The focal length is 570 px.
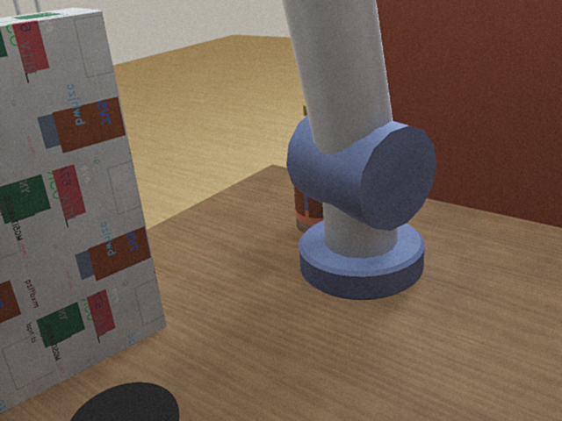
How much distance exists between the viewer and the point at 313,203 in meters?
0.69

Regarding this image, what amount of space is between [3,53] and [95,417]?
287 millimetres

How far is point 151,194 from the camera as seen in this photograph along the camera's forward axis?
2.56 meters

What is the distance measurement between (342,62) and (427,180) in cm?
15.6

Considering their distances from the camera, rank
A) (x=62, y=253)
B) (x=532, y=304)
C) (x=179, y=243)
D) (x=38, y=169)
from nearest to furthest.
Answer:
(x=38, y=169) → (x=62, y=253) → (x=532, y=304) → (x=179, y=243)

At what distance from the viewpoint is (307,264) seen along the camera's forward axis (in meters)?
0.60

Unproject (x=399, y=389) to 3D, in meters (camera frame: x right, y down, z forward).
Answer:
(0.097, 0.147, 0.463)

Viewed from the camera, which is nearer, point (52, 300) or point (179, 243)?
point (52, 300)

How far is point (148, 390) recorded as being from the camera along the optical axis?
47.9 centimetres

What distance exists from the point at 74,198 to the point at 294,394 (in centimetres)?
24.1

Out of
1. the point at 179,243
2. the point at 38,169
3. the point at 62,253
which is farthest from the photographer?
the point at 179,243

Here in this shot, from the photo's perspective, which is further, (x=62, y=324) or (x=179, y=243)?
(x=179, y=243)

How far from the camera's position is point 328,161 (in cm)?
54.2

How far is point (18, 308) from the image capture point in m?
0.46

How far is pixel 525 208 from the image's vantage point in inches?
42.07

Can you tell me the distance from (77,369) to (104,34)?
0.958ft

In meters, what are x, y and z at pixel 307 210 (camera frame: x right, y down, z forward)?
(0.033, -0.001, 0.697)

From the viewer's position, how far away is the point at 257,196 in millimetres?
829

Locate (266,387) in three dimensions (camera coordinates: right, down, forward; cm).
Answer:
(-1.2, 14.9, 47.7)

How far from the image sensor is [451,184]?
1147 mm

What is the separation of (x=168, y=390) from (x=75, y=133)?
0.737ft

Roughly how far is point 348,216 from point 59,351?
0.966 feet

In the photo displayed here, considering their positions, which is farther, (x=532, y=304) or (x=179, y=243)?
(x=179, y=243)
